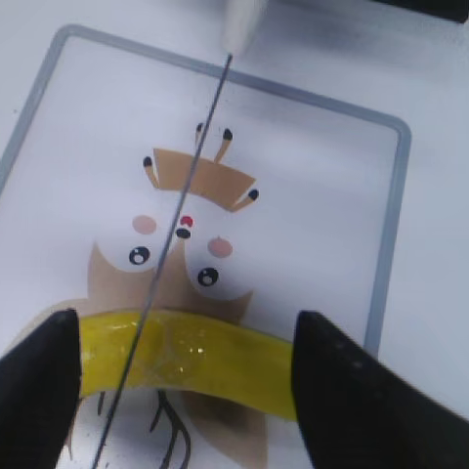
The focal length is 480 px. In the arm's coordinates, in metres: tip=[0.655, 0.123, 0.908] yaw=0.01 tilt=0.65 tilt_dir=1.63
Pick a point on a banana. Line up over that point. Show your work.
Banana: pixel (187, 352)
Spot straight below the gripper: (190, 356)
Offset right in the image ≈ -0.001 m
Offset up in the image ≈ 0.002 m
Image right, in the arm's axes = (cos(yaw), sin(yaw)) = (cos(0.01), sin(0.01)) = (1.000, 0.010)
Image up, in the arm's axes = (-sin(yaw), cos(yaw)) = (-0.010, 1.000)
Move = offset right × image right + offset up × image up = -0.001 × (1.000, 0.010) + 0.002 × (-0.010, 1.000) = (-0.001, 0.002) m
New position = tip + move = (0.655, 0.123) + (-0.001, 0.002) = (0.654, 0.125) m
Length of the move = √((-0.001)² + 0.002²) = 0.002 m
Lined up before the move (within 0.02 m)? 0.002 < 0.02, so yes
